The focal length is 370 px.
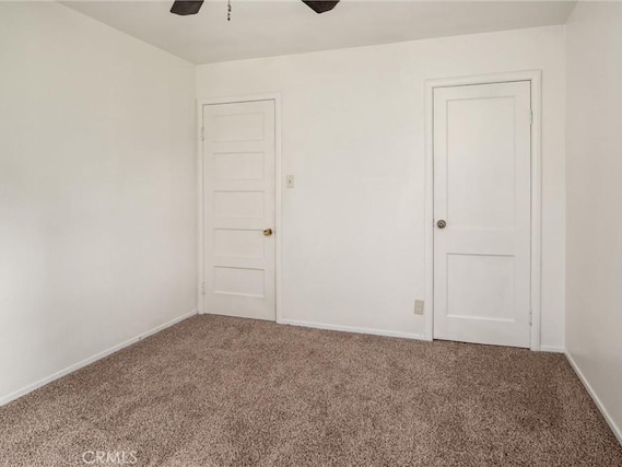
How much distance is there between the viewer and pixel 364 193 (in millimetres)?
3118

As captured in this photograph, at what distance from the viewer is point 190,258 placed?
364 cm

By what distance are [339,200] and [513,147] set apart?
54.6 inches

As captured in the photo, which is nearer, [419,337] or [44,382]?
[44,382]

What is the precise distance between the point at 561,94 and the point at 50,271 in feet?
12.0

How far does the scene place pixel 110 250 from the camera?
2809mm

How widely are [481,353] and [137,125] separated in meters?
3.16

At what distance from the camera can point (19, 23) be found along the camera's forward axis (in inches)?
85.5

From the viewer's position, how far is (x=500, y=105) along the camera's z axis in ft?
9.07

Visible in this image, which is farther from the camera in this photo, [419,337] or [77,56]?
[419,337]

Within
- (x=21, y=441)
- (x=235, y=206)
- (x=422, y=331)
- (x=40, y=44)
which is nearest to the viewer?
(x=21, y=441)

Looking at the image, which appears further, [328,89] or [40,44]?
[328,89]

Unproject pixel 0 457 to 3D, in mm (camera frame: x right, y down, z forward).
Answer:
(-1365, 987, 1682)

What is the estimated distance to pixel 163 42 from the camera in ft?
10.0

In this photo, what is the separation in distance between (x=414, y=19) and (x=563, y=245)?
1932 millimetres

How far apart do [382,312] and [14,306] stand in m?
2.50

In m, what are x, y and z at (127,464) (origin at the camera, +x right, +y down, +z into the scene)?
(-0.79, 0.99, 1.62)

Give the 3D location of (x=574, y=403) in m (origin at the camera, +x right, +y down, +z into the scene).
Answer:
(1.45, 0.93, 2.02)

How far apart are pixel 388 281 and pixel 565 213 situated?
4.51 feet

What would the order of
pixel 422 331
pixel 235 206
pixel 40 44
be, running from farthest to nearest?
1. pixel 235 206
2. pixel 422 331
3. pixel 40 44

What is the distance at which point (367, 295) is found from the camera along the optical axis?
3.17m

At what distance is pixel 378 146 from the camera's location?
3.06m

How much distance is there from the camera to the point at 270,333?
3201mm
